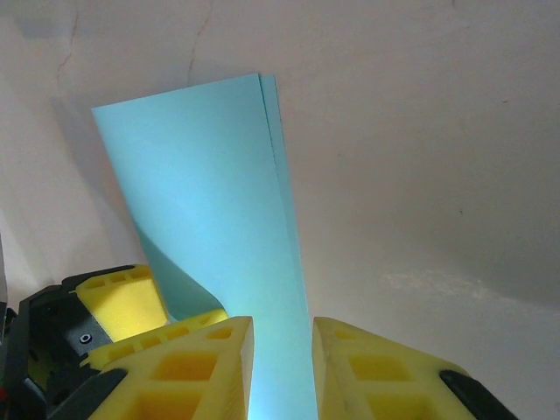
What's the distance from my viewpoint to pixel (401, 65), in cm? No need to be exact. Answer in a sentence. Pixel (401, 65) lies at roughly 9 cm from the camera.
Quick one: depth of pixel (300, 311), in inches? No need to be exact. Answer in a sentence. The estimated depth of pixel (300, 311) from the camera is 6 in.
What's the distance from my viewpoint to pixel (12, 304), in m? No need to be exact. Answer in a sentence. From the viewpoint of this photo, pixel (12, 304) is 0.59 m away.
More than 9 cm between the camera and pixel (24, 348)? yep
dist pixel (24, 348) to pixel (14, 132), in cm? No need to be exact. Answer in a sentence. The 3D distance between pixel (24, 348) and pixel (14, 132) comes to 34 cm.
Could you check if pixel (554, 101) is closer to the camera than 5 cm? nope
